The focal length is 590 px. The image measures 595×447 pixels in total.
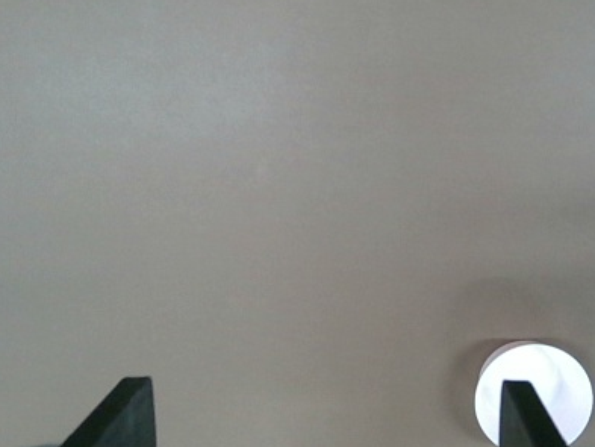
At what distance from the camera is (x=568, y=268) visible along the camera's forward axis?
0.588m

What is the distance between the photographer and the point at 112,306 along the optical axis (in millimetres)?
662

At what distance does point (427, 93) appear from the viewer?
58.2cm

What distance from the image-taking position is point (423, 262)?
0.608m

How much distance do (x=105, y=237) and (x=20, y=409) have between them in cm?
22.1

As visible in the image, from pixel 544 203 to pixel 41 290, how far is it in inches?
21.42

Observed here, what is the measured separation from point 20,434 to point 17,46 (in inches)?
16.69

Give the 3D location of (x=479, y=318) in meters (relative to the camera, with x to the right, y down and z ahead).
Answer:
(0.193, 0.101, 0.609)

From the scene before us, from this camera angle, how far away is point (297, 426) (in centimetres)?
65.4

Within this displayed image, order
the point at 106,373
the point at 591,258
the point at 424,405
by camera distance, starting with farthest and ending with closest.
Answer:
the point at 106,373, the point at 424,405, the point at 591,258

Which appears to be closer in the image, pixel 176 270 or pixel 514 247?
pixel 514 247

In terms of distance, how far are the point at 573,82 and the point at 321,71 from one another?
25.6cm

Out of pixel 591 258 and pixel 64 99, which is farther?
pixel 64 99

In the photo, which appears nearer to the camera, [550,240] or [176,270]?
[550,240]

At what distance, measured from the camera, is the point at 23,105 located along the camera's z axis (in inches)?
25.29

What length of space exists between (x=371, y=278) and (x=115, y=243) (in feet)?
0.902

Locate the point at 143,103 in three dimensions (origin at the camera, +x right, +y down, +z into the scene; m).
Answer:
(-0.159, -0.125, 0.624)

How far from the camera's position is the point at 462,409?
2.055 ft

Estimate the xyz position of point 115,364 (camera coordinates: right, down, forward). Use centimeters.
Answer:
(-19.5, 15.2, 67.2)

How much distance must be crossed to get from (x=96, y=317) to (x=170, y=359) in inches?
3.63

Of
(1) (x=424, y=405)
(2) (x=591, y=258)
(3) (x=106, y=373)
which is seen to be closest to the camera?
(2) (x=591, y=258)

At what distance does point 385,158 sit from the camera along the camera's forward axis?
598 mm

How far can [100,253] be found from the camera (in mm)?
655
